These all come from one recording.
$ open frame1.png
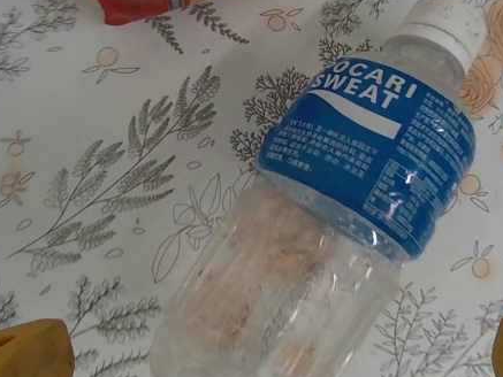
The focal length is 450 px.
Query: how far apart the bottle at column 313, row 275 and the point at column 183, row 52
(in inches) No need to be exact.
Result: Roughly 4 inches
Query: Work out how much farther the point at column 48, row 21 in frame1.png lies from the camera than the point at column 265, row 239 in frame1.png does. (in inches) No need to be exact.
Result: Roughly 2 inches
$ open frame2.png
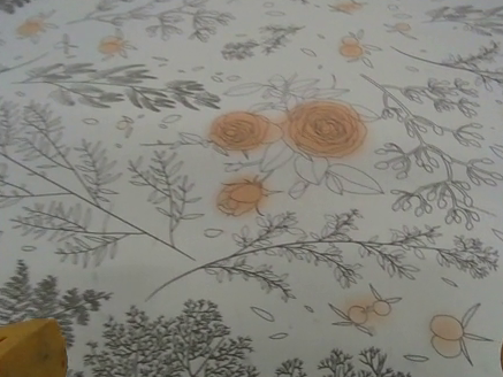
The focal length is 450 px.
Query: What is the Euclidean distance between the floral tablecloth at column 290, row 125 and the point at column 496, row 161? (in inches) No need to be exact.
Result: Roughly 4 inches
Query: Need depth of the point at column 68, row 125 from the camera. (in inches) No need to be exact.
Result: Roughly 9 inches
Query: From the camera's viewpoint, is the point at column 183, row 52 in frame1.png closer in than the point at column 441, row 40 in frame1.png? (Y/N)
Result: N
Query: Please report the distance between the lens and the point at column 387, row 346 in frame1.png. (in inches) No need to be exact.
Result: Roughly 8 inches
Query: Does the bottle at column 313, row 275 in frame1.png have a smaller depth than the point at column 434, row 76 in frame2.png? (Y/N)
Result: Y
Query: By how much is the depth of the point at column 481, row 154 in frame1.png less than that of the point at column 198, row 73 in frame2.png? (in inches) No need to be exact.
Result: 2 inches
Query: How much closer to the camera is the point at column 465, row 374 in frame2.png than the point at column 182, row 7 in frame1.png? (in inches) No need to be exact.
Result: 2 inches
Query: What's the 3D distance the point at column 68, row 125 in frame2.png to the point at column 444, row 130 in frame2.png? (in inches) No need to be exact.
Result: Roughly 7 inches
